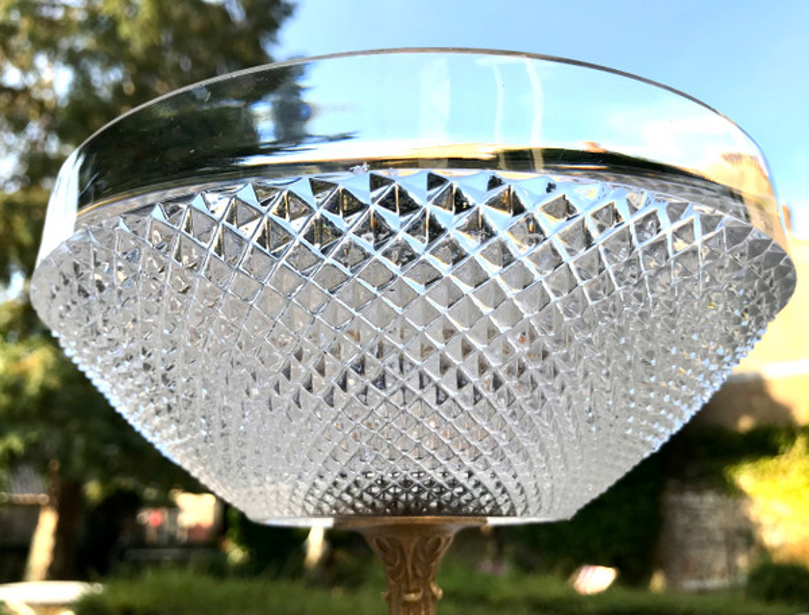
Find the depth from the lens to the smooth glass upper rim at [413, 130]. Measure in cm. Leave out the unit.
33.8
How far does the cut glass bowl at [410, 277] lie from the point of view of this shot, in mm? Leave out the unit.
355
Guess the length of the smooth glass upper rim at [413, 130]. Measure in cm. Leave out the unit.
18.5
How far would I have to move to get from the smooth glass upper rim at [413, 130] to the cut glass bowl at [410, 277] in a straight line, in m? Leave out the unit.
0.042
